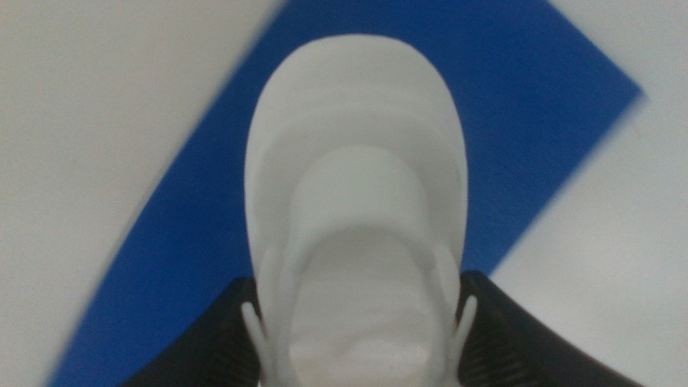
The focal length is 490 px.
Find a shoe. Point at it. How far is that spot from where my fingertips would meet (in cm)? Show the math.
Where the fingertips would meet: pixel (359, 320), depth ≈ 11.9 cm
Shoe: pixel (357, 183), depth ≈ 14.6 cm
Forward = object depth − fingertip depth = 14.6 − 11.9 = 2.7 cm
Right of the fingertips ≈ 0.0 cm
Down from the fingertips ≈ -3.4 cm
Straight-line distance = √(forward² + right² + down²) = √(2.7² + 0.0² + (-3.4)²) = 4.3 cm
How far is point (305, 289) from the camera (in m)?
0.134
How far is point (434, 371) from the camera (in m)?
0.127
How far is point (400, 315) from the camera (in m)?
0.132
